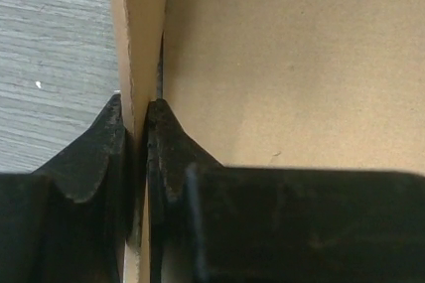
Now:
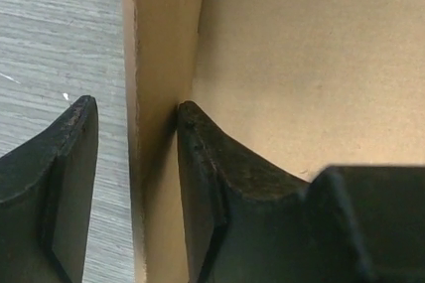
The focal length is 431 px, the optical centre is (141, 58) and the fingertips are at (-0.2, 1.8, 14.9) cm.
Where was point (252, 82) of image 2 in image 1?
[226, 64]
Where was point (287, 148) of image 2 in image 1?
[260, 130]
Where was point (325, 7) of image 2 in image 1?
out of view
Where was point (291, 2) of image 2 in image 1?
out of view
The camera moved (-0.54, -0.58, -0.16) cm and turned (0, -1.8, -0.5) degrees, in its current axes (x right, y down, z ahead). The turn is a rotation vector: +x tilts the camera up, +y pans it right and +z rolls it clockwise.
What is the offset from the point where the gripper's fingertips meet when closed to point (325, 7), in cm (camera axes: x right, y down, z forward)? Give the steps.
In image 1: out of view, so can't triangulate
Estimated depth ≈ 14.3 cm
Right of the camera = (x - centre x) × depth / focal length = (325 - 141) × 14.3 / 431 = 6.1 cm
Down from the camera = (y - centre y) × depth / focal length = (7 - 58) × 14.3 / 431 = -1.7 cm
Offset = (right, down, depth) - fingertips = (6.1, -1.7, 14.3) - (-0.2, 1.8, 14.9) = (6.3, -3.5, -0.6) cm
Would closing now pinch that exact spot? no
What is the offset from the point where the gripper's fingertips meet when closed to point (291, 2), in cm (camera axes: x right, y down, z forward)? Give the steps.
In image 1: out of view, so can't triangulate
Estimated depth ≈ 14.6 cm
Right of the camera = (x - centre x) × depth / focal length = (291 - 141) × 14.6 / 431 = 5.1 cm
Down from the camera = (y - centre y) × depth / focal length = (2 - 58) × 14.6 / 431 = -1.9 cm
Offset = (right, down, depth) - fingertips = (5.1, -1.9, 14.6) - (-0.2, 1.8, 14.9) = (5.3, -3.7, -0.3) cm
Would closing now pinch that exact spot? no
